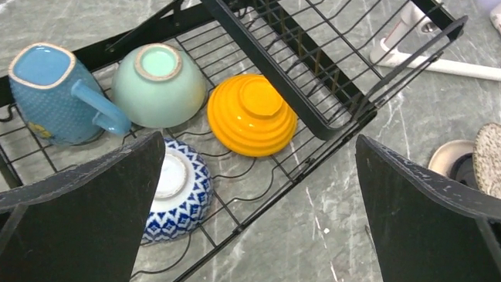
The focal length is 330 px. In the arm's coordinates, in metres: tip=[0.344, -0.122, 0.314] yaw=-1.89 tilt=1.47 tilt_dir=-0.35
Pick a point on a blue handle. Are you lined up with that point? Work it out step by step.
Blue handle: at (110, 119)
Spot straight below the gripper: (199, 251)
Offset right in the picture ≈ -0.118 m
Offset up in the picture ≈ 0.115 m
Picture right, in the arm's axes = (cos(yaw), sin(yaw)) = (cos(-1.89), sin(-1.89)) = (-0.314, -0.949)
Picture up, in the arm's axes = (-sin(yaw), cos(yaw)) = (0.949, -0.314)
Move = offset right · picture right + offset up · picture up = -0.118 · (-0.314, -0.949) + 0.115 · (0.949, -0.314) = (0.146, 0.076) m
Goal = tip + move = (0.344, -0.122) + (0.146, 0.076) = (0.490, -0.046) m
Length of the move = √(0.146² + 0.076²) = 0.165 m
Lined up (within 0.02 m)? 0.165 ≥ 0.02, so no
